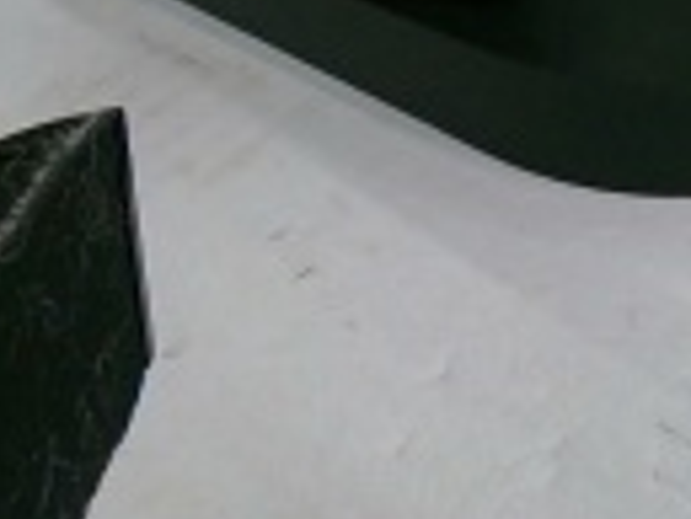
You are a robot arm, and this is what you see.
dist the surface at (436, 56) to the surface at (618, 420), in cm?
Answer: That's roughly 9.7 centimeters.
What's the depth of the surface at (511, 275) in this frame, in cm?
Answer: About 24.2 centimeters.
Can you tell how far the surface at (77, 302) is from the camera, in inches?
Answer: The depth is 3.7 inches.
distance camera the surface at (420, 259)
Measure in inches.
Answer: 9.8 inches.
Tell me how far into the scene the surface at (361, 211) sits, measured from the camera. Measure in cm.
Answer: Its depth is about 26.4 centimeters.
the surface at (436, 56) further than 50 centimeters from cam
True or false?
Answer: False
